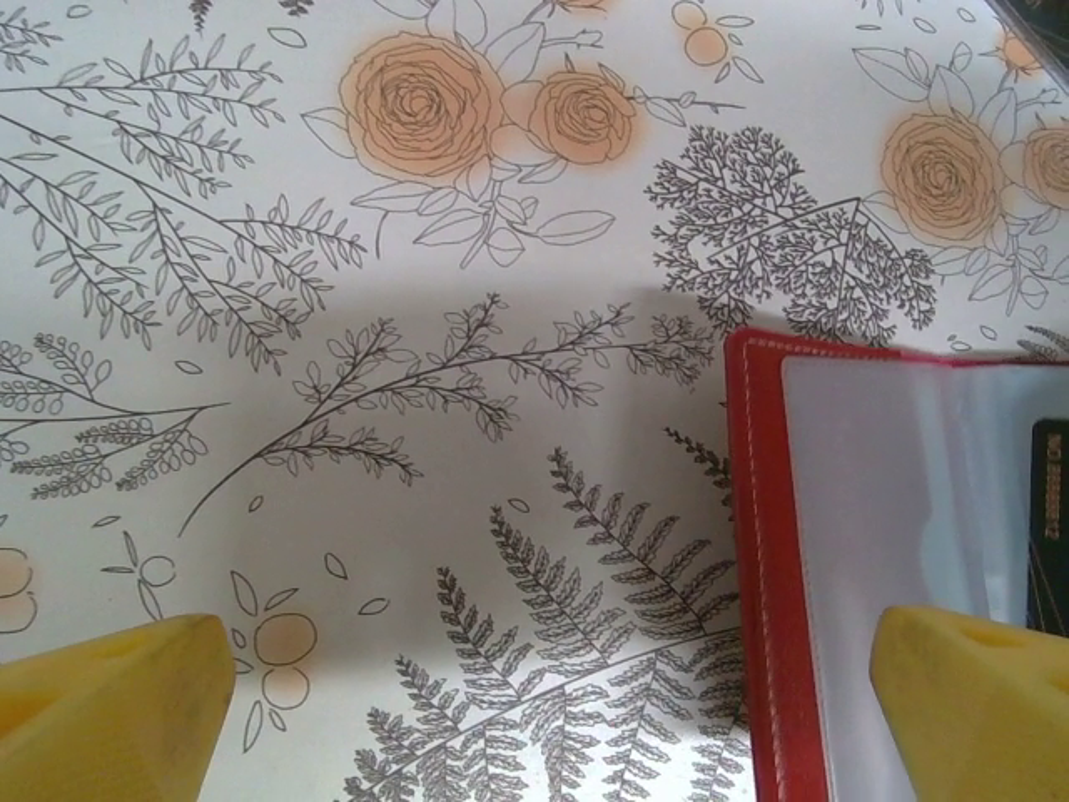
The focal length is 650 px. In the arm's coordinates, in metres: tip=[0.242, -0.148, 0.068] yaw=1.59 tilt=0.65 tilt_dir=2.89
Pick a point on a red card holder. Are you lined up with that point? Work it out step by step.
Red card holder: pixel (780, 684)
Going straight down, the gripper lands at: (503, 595)
Gap right in the image ≈ 0.052 m
Gap up in the image ≈ -0.016 m
Image right, in the arm's axes = (cos(yaw), sin(yaw)) = (cos(1.59), sin(1.59)) = (-0.019, 1.000)
Image up, in the arm's axes = (-sin(yaw), cos(yaw)) = (-1.000, -0.019)
Move = gap right × image right + gap up × image up = 0.052 × (-0.019, 1.000) + (-0.016) × (-1.000, -0.019) = (0.015, 0.052) m
Target = tip + move = (0.242, -0.148) + (0.015, 0.052) = (0.257, -0.096) m
Length of the move = √(0.015² + 0.052²) = 0.054 m
Lined up (within 0.02 m)? 0.054 ≥ 0.02, so no
